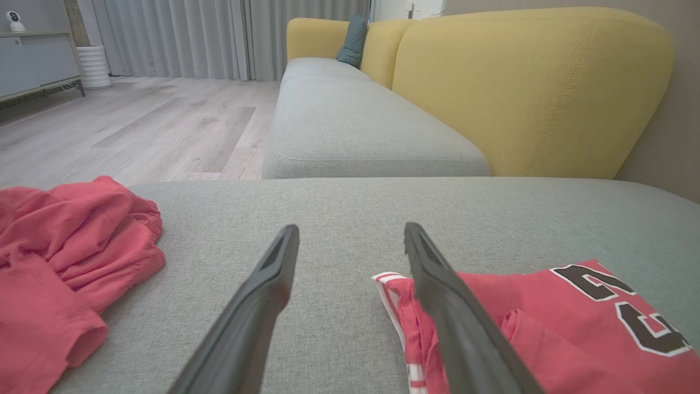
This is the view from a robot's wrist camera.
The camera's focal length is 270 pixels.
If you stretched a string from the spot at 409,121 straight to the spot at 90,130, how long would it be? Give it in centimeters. 189.1
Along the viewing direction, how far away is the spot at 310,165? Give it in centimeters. 57.4
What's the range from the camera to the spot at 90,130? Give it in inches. 60.0
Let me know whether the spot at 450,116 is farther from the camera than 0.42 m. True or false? True
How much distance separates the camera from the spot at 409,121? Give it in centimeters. 78.0
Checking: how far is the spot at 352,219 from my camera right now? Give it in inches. 12.5
